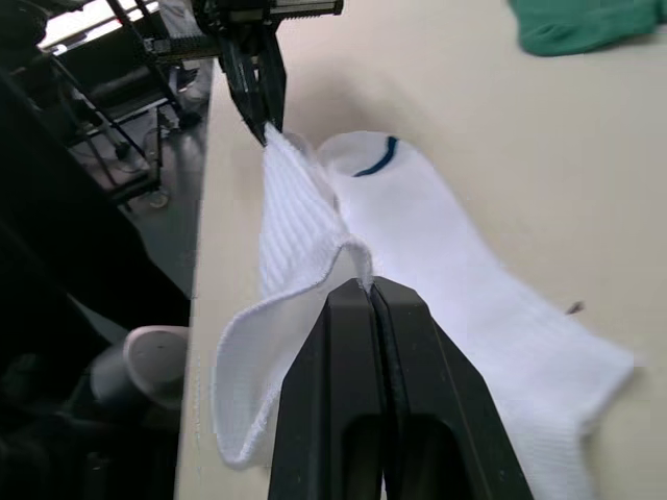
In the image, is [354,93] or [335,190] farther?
[354,93]

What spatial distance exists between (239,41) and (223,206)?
0.098 metres

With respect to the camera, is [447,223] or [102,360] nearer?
[447,223]

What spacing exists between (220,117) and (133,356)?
0.212 metres

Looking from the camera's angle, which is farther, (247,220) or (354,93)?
(354,93)

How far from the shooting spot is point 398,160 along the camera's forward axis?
229 millimetres

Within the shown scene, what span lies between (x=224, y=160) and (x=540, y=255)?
0.222 meters

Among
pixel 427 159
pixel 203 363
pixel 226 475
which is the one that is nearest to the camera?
pixel 226 475

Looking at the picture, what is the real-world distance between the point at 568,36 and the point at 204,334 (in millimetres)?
292

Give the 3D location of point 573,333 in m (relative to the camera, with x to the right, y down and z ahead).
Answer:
(0.085, 0.030, 0.142)

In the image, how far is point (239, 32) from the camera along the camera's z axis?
0.222 metres

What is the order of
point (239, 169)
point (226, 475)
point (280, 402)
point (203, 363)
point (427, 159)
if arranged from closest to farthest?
point (280, 402) < point (226, 475) < point (203, 363) < point (427, 159) < point (239, 169)

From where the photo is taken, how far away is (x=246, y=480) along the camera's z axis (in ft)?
0.469

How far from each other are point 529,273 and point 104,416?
1.013 ft

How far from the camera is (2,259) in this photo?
0.456 m

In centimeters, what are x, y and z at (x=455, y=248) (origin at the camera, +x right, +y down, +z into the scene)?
(5.5, 0.0, 18.1)

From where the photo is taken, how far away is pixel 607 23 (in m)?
0.250

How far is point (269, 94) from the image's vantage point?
215mm

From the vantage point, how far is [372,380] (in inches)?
2.40

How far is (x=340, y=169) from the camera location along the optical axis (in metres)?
0.235

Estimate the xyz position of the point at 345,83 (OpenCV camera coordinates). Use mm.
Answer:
(10, -132, 324)

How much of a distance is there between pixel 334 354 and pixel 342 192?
0.541ft

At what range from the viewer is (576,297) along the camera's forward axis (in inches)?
5.95
